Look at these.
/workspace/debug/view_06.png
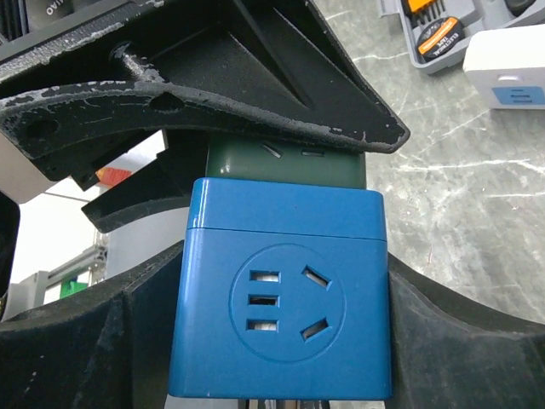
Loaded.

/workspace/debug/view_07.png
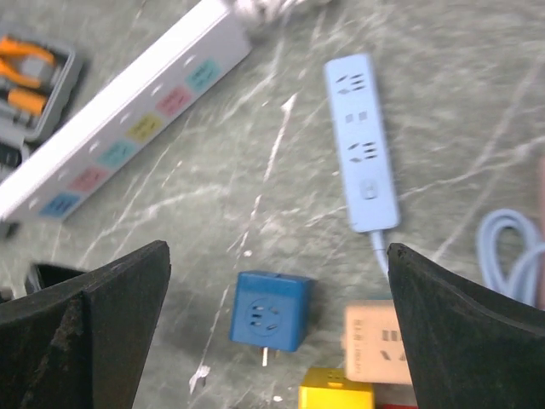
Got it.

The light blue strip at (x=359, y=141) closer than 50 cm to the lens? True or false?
True.

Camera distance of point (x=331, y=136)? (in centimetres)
38.1 cm.

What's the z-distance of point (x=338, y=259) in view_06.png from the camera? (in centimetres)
10.5 cm.

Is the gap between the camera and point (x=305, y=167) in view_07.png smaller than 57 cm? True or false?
True.

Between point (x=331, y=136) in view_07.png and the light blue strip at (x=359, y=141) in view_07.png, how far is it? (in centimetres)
4.2 cm.

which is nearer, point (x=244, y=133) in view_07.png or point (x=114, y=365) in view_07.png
Point (x=114, y=365) in view_07.png.

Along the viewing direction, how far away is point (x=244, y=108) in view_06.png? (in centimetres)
11.1 cm.

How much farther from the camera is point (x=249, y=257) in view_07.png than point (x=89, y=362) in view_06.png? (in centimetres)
30.9 cm.

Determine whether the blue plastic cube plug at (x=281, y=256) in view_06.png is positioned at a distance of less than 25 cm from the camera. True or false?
True.

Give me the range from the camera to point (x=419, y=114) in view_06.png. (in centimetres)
36.5 cm.

